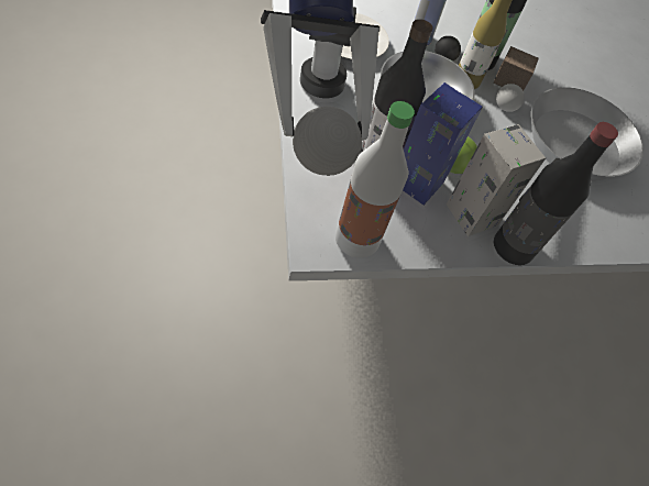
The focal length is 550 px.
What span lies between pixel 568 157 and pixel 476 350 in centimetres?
96.7

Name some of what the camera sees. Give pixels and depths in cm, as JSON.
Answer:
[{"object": "ball", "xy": [327, 141], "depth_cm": 50.0}, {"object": "box", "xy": [437, 140], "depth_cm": 85.0}, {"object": "bottle", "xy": [487, 35], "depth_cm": 103.7}]

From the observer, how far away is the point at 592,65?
4.134ft

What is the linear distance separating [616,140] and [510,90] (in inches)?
10.18

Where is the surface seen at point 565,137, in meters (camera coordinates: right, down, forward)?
(0.502, -0.218, 1.111)

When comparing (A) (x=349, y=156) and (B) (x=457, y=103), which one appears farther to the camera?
(B) (x=457, y=103)

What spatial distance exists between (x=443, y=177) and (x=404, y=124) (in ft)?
1.05

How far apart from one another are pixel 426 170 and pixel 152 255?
1.00 meters

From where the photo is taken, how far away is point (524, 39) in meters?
1.27

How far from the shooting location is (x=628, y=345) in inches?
66.63

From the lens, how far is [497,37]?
40.93 inches

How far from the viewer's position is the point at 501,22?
1.02 m

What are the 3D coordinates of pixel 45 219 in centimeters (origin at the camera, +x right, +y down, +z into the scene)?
(-80.1, -7.1, 166.1)

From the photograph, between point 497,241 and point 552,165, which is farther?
point 497,241

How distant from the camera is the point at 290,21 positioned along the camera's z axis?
0.52 metres

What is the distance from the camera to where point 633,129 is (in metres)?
1.10

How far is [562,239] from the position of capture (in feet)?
3.21
